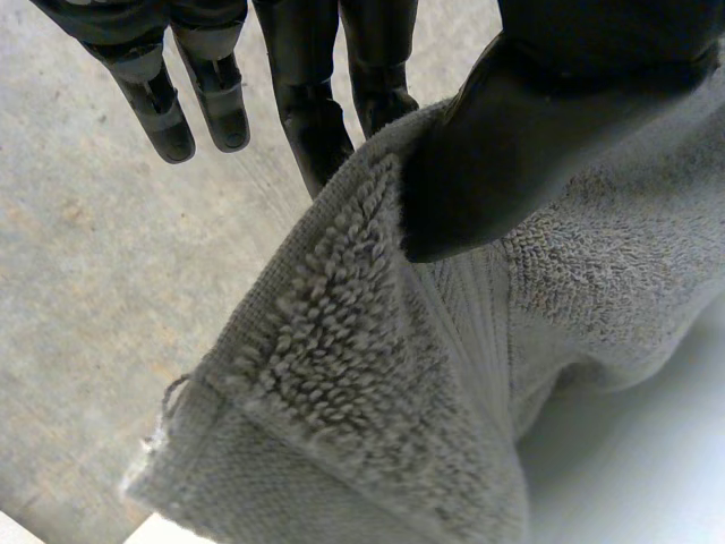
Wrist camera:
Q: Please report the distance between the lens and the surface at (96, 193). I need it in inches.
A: around 25.0 inches
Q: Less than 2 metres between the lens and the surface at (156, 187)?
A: yep
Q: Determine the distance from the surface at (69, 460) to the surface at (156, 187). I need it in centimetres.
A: around 41.2 centimetres
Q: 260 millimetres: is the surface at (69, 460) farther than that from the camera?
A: yep
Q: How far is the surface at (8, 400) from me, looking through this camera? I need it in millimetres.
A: around 593 millimetres
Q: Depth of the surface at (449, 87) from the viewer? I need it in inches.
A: around 36.0 inches
